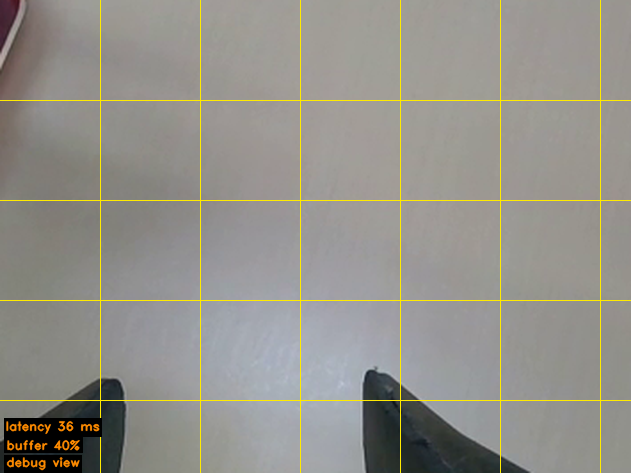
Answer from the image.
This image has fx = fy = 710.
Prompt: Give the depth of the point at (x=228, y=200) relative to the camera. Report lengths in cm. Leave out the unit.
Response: 31.8

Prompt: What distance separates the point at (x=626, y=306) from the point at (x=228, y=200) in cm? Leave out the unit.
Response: 19.7

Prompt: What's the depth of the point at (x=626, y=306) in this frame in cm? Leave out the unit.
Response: 34.6

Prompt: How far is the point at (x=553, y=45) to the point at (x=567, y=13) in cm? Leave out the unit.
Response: 2.0

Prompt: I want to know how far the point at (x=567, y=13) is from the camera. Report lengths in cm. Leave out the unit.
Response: 37.5

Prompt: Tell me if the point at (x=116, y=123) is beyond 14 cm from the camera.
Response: yes

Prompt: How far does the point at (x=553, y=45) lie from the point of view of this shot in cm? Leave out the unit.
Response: 36.9

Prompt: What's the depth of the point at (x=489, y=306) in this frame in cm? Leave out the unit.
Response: 33.2

